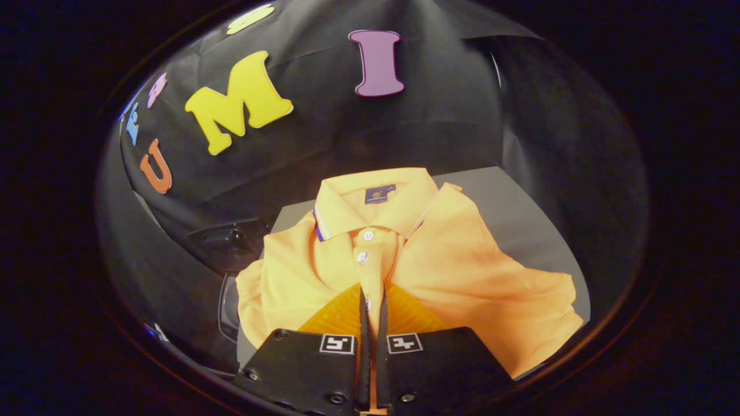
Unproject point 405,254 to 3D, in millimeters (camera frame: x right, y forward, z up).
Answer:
(24, 143, -40)

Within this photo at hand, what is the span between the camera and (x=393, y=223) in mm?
169

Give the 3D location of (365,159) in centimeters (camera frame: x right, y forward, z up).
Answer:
(-3.3, 62.1, 19.9)

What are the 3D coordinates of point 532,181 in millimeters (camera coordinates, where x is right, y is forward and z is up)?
(475, 400, 101)

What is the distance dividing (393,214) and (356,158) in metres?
0.49

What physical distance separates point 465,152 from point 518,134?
0.681ft

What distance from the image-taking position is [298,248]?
17.0 cm

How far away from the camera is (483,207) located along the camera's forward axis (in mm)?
191

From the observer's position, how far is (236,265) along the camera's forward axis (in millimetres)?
410

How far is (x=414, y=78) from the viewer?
15.62 inches

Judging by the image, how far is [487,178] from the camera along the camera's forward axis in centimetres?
22.9

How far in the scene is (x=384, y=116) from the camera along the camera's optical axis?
502mm

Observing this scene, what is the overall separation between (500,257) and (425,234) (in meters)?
0.07

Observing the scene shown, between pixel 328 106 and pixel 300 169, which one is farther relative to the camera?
pixel 300 169

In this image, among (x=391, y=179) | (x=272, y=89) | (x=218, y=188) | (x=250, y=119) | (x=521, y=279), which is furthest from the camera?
(x=218, y=188)

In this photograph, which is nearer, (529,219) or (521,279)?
(521,279)

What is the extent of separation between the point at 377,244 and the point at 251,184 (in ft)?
2.18

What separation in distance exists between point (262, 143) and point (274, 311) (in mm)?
579

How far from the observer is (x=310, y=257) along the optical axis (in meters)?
0.16

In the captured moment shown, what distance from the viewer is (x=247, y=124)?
0.41m

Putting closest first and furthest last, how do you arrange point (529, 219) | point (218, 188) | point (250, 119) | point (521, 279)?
point (521, 279), point (529, 219), point (250, 119), point (218, 188)

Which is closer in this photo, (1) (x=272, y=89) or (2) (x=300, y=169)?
(1) (x=272, y=89)

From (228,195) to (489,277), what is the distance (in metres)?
0.87
